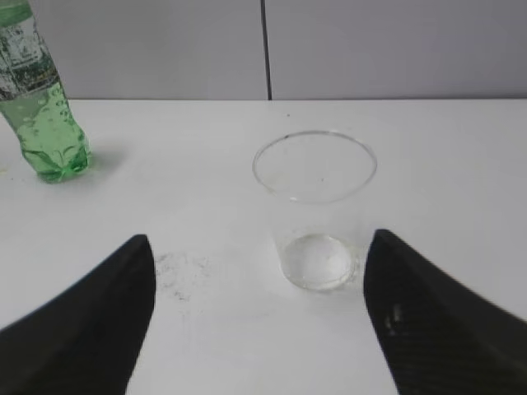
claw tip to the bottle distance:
32.5 cm.
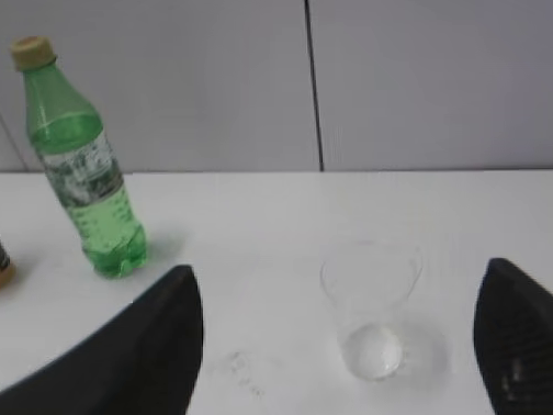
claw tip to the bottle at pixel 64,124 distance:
41.6 cm.
